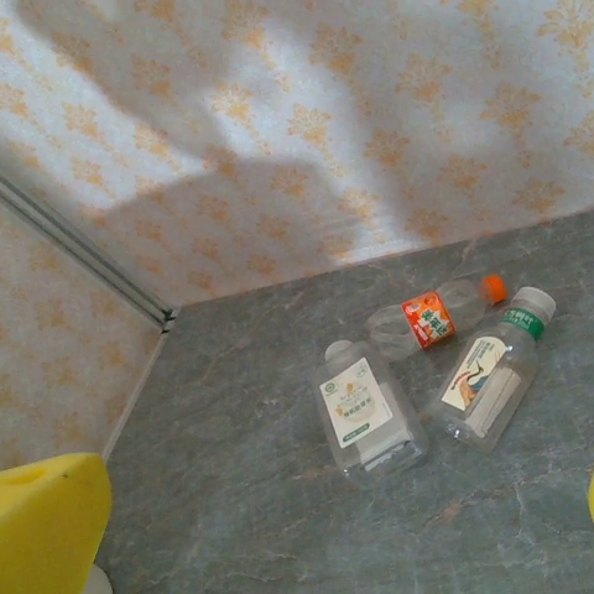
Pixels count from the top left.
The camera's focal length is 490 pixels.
**In a mirrored copy of this image, which would be further left, the white-capped bottle @ (491, 378) or the square bottle @ (368, 415)?**
the white-capped bottle

**Which way would you flick the white-capped bottle @ (491, 378), left or right from the camera's view, to shrink its gap to the square bottle @ (368, 415)?**
left

**If the goal is to get the orange-capped bottle @ (430, 319) farther from the photo's vertical midline, should I tap its right or left side?**
left

